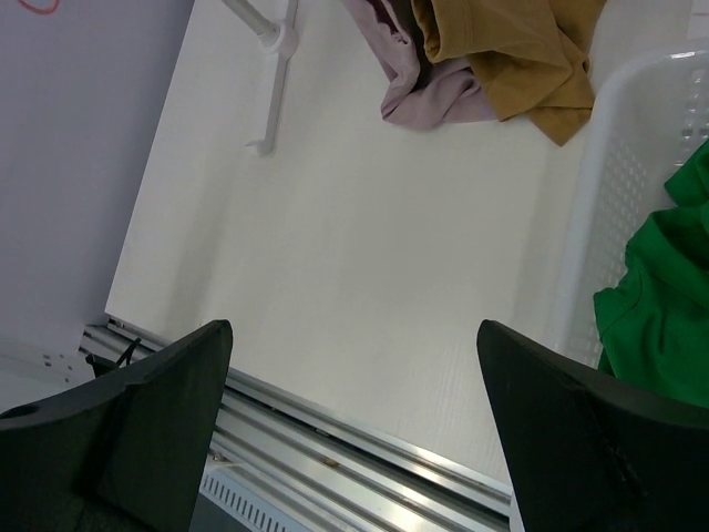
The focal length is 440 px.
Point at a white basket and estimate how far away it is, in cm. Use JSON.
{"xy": [648, 124], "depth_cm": 31.0}
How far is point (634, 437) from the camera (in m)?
0.07
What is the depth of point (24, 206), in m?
0.71
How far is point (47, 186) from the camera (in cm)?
73.5
